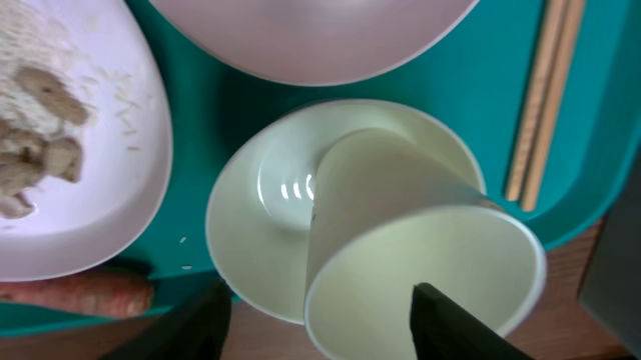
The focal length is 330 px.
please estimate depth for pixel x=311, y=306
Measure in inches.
Approximately 4.1 in.
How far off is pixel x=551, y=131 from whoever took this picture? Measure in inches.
6.7 in from the camera.
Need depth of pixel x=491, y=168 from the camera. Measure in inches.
7.3 in or so.
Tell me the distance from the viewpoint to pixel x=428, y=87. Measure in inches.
6.3 in from the camera.
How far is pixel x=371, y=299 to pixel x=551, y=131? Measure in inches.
Roughly 5.1 in.
